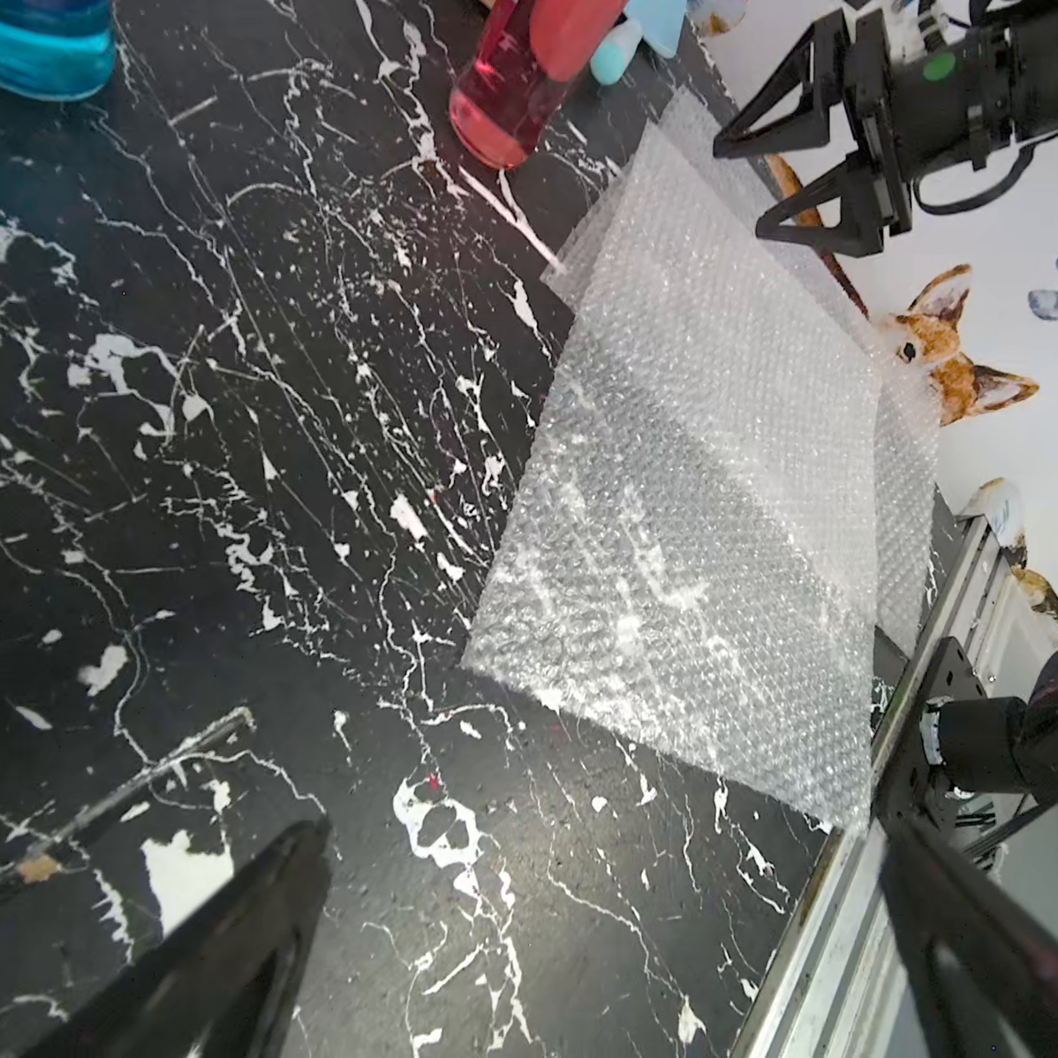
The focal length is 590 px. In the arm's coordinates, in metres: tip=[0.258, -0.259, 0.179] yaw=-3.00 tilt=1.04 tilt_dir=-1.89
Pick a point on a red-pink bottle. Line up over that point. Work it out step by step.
Red-pink bottle: pixel (539, 41)
Where the gripper would land: (337, 822)
Error right in the image ≈ 0.017 m
Error up in the image ≈ 0.332 m
Image right, in the arm's axes = (cos(yaw), sin(yaw)) = (cos(-3.00), sin(-3.00)) = (-0.990, -0.141)
Image up, in the arm's axes = (-sin(yaw), cos(yaw)) = (0.141, -0.990)
Move = error right × image right + error up × image up = 0.017 × (-0.990, -0.141) + 0.332 × (0.141, -0.990) = (0.030, -0.331) m
New position = tip + move = (0.258, -0.259) + (0.030, -0.331) = (0.288, -0.590) m
Distance to move = √(0.030² + (-0.331)²) = 0.332 m
Lined up to begin with (within 0.02 m)? 0.332 ≥ 0.02, so no
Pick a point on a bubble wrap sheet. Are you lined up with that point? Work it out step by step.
Bubble wrap sheet: pixel (680, 605)
Where the gripper would land: (337, 822)
Error right in the image ≈ 0.173 m
Error up in the image ≈ 0.105 m
Image right, in the arm's axes = (cos(yaw), sin(yaw)) = (cos(-3.00), sin(-3.00)) = (-0.990, -0.141)
Image up, in the arm's axes = (-sin(yaw), cos(yaw)) = (0.141, -0.990)
Move = error right × image right + error up × image up = 0.173 × (-0.990, -0.141) + 0.105 × (0.141, -0.990) = (-0.156, -0.128) m
New position = tip + move = (0.258, -0.259) + (-0.156, -0.128) = (0.102, -0.387) m
Distance to move = √((-0.156)² + (-0.128)²) = 0.202 m
Lined up (within 0.02 m)? 0.202 ≥ 0.02, so no
